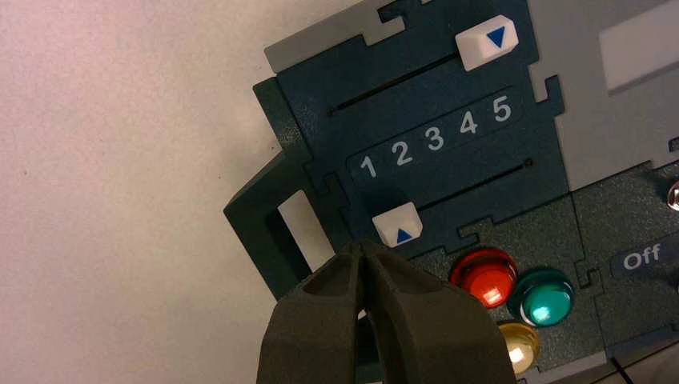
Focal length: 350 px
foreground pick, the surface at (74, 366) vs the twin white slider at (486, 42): the twin white slider at (486, 42)
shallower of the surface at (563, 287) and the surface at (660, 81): the surface at (660, 81)
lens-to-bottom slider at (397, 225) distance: 14 cm
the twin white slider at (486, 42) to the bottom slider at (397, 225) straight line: 8 cm
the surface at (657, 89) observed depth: 14 cm
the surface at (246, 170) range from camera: 24 cm
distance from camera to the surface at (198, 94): 22 cm
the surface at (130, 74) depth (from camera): 21 cm
